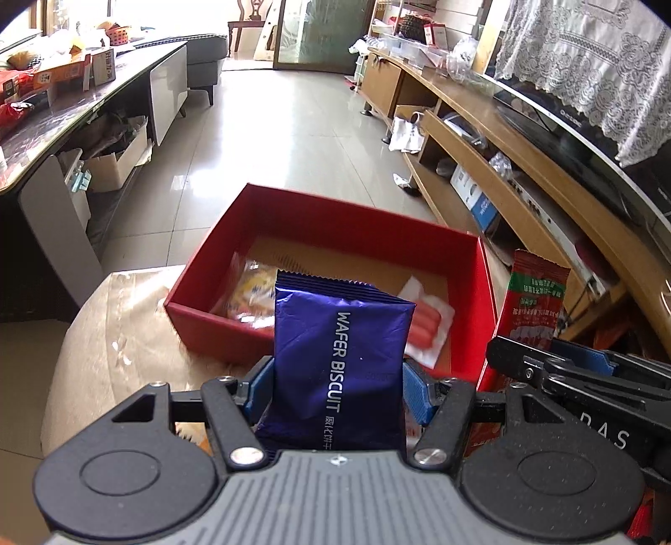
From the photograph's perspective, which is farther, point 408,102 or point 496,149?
point 408,102

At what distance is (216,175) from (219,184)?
6.0cm

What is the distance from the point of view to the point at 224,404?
8.4 cm

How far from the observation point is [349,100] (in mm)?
1604

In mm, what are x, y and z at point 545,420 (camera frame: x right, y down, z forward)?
(63, 38, 74)

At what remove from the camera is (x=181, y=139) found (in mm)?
1030

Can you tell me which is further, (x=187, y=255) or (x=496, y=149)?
(x=187, y=255)

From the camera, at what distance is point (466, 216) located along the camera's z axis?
75.7cm

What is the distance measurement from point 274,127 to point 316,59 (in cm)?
143.9

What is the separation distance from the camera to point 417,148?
0.925m

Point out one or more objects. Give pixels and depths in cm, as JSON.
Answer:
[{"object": "open red box", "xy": [319, 218], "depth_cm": 34.4}, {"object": "long wooden cabinet", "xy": [482, 113], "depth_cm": 61.8}, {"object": "red packet", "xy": [535, 300], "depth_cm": 14.7}, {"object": "beige worktop", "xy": [113, 336], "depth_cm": 25.6}, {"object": "yellow-orange snack bag", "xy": [248, 294], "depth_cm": 28.1}, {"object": "purple packet", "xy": [336, 356], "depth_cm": 14.1}]

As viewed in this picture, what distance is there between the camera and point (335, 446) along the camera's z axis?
0.435 ft

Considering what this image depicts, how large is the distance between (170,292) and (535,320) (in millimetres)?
254

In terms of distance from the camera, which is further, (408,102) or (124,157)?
(408,102)

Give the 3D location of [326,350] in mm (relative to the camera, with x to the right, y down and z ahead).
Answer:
(-5, 26, 142)

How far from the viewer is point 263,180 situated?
0.910m

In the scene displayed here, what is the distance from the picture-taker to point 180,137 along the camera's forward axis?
3.407ft

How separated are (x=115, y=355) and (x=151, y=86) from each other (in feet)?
2.725
